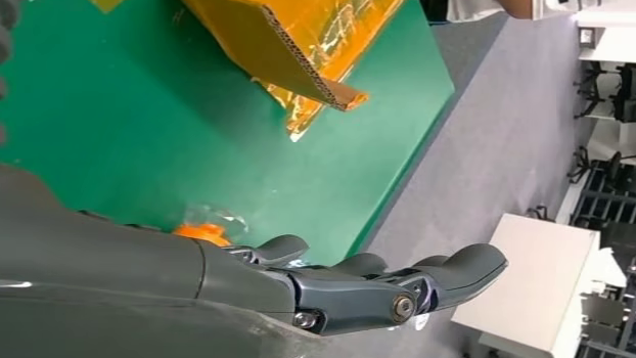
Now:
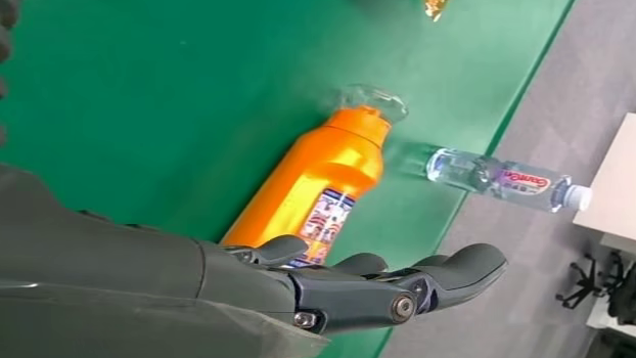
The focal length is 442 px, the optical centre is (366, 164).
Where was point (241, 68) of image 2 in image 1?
[79, 183]
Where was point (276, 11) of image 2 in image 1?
[125, 131]
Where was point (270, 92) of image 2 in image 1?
[110, 206]
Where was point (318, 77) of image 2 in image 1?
[167, 191]
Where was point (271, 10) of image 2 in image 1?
[119, 130]
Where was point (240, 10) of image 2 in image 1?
[84, 130]
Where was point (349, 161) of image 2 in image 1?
hidden
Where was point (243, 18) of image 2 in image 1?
[87, 137]
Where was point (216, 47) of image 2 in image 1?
[51, 163]
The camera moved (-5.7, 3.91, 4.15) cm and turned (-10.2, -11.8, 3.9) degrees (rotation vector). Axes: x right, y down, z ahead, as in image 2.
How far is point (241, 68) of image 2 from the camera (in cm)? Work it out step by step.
Match in image 1: (79, 183)
Lens distortion: small
Without the rotation = (79, 183) rotated by (10.2, 11.8, -3.9) degrees = (193, 121)
Parallax in y = 121 - 68 = 53 px
Pixels from centre = 121 - 164 = -43 px
Depth = (focal length · move down - pixels from centre · move ahead) / parallax = (442 · 3.91 - (-43) · 4.15) / 53 = (1728.22 - (-178.45)) / 53 = 1906.67 / 53 = 36.0 cm
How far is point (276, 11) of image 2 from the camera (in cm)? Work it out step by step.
Match in image 1: (125, 131)
Lens distortion: small
Without the rotation = (125, 131) rotated by (10.2, 11.8, -3.9) degrees = (224, 69)
Parallax in y = 69 - 11 = 58 px
Pixels from centre = 69 - 164 = -95 px
Depth = (focal length · move down - pixels from centre · move ahead) / parallax = (442 · 3.91 - (-95) · 4.15) / 58 = (1728.22 - (-394.25)) / 58 = 2122.47 / 58 = 36.6 cm
